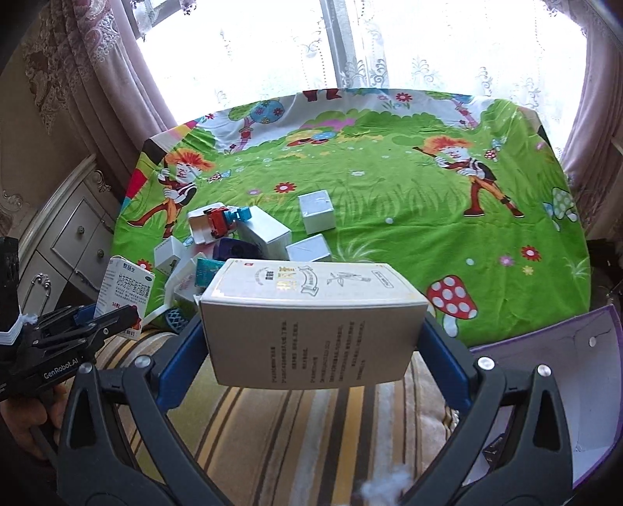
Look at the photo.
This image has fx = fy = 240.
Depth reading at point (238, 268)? That's 11.3 centimeters.
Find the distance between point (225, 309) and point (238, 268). That's roughly 3.3 centimeters.
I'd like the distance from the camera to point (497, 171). That's 34.0 centimeters.
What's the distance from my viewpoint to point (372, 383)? It's 10.1 centimeters away.
